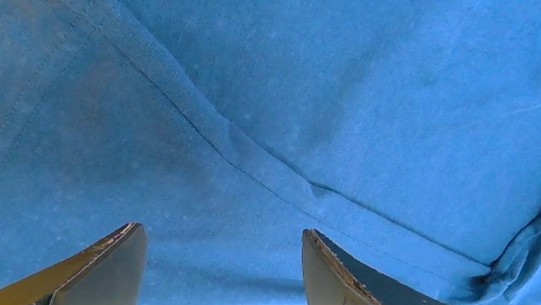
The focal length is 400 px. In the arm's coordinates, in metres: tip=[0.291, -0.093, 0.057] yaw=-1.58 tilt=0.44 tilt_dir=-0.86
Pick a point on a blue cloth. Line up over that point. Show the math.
Blue cloth: pixel (229, 95)
Going straight down, the gripper lands at: (194, 178)
Gap right in the image: about 0.018 m
Gap up in the image: about 0.036 m
Image right, in the arm's axes = (cos(yaw), sin(yaw)) = (cos(-1.58), sin(-1.58)) = (-0.009, -1.000)
Image up, in the arm's axes = (-sin(yaw), cos(yaw)) = (1.000, -0.009)
Move = gap right * image right + gap up * image up = 0.018 * (-0.009, -1.000) + 0.036 * (1.000, -0.009) = (0.036, -0.018) m
New position = tip + move = (0.291, -0.093) + (0.036, -0.018) = (0.327, -0.111) m
Distance to move = sqrt(0.036^2 + (-0.018)^2) = 0.040 m
Already lined up (within 0.02 m)? 0.040 >= 0.02, so no
